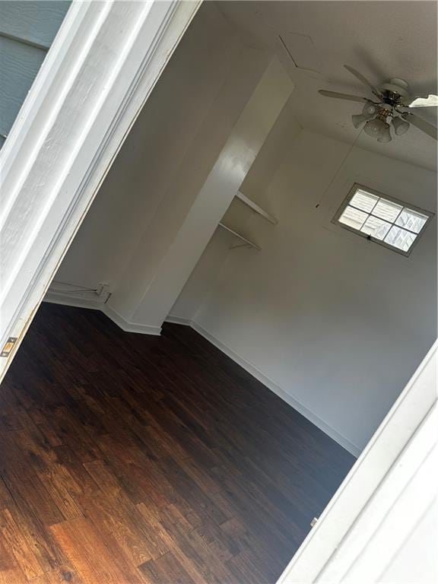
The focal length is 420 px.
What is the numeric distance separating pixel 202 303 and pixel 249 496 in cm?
301

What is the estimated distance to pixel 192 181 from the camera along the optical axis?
383 centimetres

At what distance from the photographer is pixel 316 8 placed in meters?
2.44

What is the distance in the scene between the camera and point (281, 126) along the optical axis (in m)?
4.72

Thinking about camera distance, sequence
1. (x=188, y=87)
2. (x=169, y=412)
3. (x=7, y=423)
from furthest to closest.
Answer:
(x=188, y=87), (x=169, y=412), (x=7, y=423)

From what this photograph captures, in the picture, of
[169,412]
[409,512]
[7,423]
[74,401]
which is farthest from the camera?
[169,412]

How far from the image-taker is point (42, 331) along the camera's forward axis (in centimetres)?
317

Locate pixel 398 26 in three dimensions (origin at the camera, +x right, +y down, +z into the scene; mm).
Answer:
(957, -1411, 2213)

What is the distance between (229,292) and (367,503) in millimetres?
4445

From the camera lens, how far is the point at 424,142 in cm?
352

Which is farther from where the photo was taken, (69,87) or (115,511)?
(115,511)

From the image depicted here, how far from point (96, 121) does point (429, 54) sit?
7.56ft

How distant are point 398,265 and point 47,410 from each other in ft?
11.3

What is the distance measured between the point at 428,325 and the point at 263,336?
1.74 meters

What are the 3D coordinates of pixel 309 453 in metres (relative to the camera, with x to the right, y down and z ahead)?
(0.77, 1.38, 3.54)

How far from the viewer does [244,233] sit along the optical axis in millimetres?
5176

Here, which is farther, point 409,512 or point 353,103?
point 353,103

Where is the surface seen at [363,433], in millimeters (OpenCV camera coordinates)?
(1401, 1372, 4043)

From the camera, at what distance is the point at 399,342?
403cm

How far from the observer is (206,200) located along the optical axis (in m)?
3.88

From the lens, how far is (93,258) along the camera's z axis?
3.86 m

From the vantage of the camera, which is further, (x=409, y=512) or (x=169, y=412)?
(x=169, y=412)

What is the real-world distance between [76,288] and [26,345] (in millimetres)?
1096
